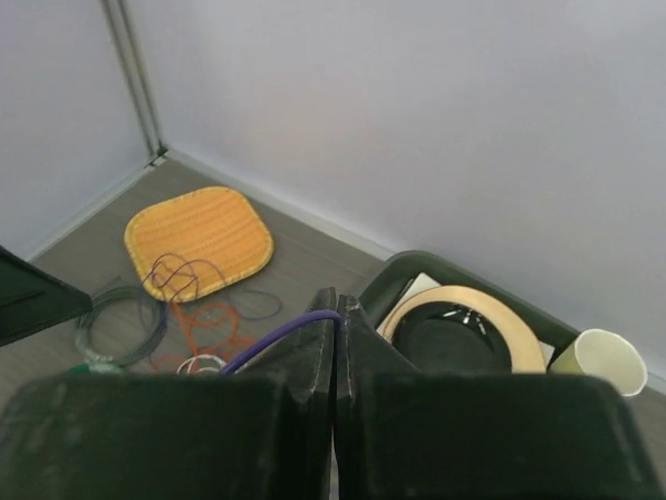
So which is further, point [467, 106] or point [76, 222]?
[A] point [467, 106] [B] point [76, 222]
[B]
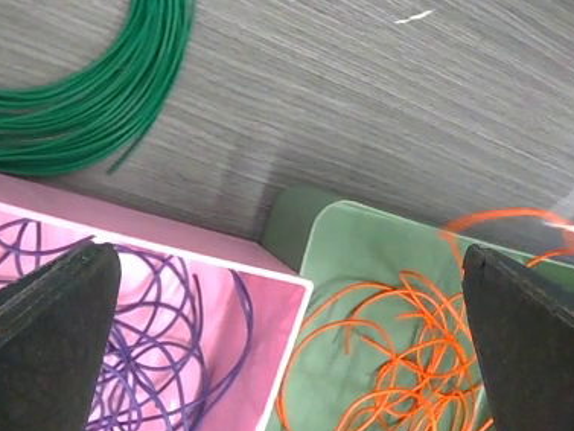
So which is further, point [177, 346] or point [519, 265]?
[A] point [519, 265] [B] point [177, 346]
[B]
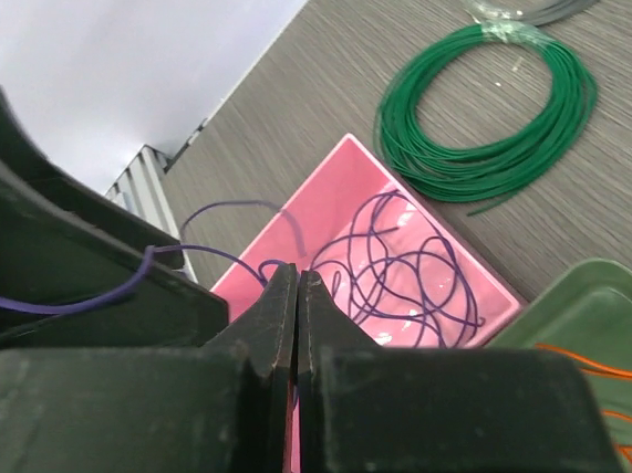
So which is further, point [579, 357] or point [72, 198]?
[A] point [579, 357] [B] point [72, 198]
[A]
